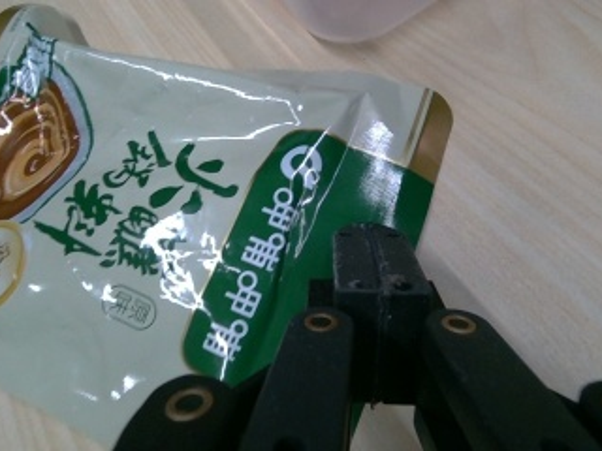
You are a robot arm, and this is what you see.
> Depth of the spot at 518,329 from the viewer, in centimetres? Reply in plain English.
From the lens, the spot at 518,329 is about 10.2 centimetres away.
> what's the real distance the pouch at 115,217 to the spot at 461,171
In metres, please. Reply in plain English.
The distance of the pouch at 115,217 from the spot at 461,171 is about 0.100 metres.
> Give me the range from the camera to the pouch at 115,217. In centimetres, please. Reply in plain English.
Seen from the camera, the pouch at 115,217 lies at a depth of 11.5 centimetres.
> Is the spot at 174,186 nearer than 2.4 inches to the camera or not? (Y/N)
N
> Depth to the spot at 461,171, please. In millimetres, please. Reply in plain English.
The camera sees the spot at 461,171 at a depth of 120 millimetres.
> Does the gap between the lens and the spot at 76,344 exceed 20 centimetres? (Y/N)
N
